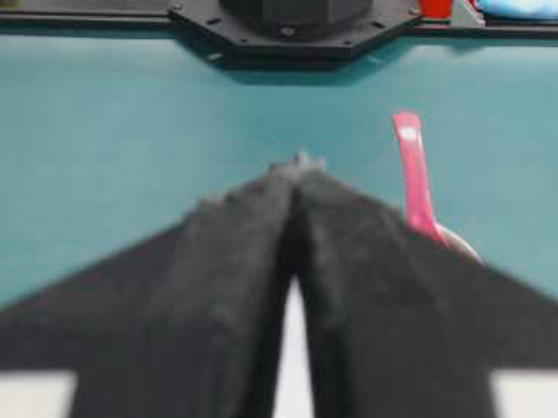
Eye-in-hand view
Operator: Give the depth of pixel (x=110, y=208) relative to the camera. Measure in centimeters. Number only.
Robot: 60.3
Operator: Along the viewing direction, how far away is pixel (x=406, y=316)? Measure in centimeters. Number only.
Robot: 7.0
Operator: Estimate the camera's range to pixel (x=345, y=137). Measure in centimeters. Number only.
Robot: 67.3
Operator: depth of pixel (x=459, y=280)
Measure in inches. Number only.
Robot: 3.0
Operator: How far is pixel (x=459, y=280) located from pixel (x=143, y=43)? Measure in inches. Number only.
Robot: 27.9
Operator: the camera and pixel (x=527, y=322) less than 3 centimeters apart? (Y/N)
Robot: N.
